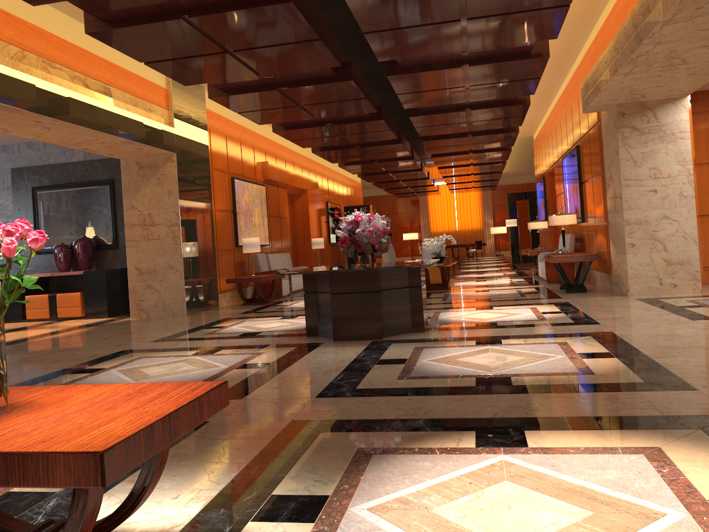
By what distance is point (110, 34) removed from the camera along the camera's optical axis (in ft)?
20.5

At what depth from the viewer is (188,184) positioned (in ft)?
35.1

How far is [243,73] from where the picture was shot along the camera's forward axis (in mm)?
7884

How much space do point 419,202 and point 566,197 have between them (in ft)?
67.9

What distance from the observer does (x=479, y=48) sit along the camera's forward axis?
25.7 ft

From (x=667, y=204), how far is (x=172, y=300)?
307 inches

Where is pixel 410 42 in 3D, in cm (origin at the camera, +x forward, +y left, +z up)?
(711, -65, 230)

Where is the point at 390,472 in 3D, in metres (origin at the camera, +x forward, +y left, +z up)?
(2.60, -0.15, -0.98)

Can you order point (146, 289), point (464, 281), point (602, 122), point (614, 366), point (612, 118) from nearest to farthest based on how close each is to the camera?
point (614, 366) < point (612, 118) < point (602, 122) < point (146, 289) < point (464, 281)

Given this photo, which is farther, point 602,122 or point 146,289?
point 146,289

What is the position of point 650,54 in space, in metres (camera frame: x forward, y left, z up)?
(6.32, -3.05, 1.93)

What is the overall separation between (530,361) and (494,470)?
2.29 m

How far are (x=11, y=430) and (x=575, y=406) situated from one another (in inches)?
110

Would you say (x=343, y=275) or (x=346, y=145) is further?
(x=346, y=145)

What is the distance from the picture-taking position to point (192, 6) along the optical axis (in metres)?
5.91

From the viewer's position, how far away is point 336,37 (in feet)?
30.6

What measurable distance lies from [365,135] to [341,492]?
430 inches

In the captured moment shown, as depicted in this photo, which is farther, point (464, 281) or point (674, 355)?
point (464, 281)

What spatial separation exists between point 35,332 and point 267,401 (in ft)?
22.6

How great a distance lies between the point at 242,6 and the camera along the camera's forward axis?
582cm

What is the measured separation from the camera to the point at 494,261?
81.7 feet

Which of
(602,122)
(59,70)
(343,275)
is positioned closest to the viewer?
(343,275)

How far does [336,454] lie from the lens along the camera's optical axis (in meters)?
2.86
